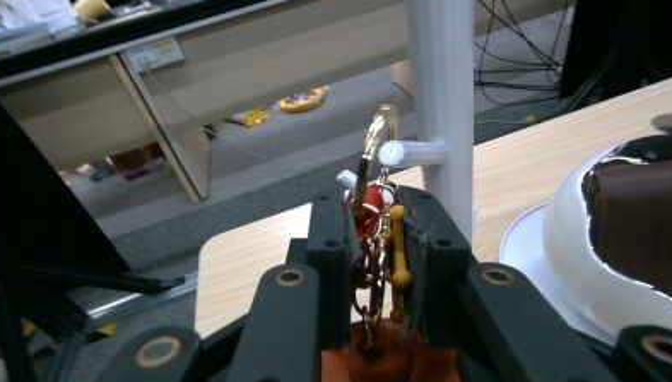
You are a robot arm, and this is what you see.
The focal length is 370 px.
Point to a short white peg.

(416,153)

